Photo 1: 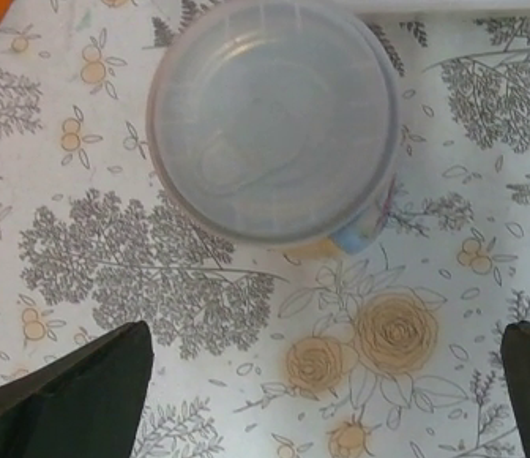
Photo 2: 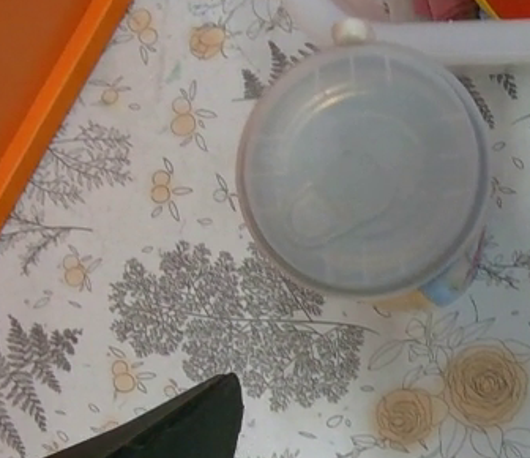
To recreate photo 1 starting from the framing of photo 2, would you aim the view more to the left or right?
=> right
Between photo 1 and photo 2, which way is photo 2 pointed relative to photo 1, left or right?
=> left
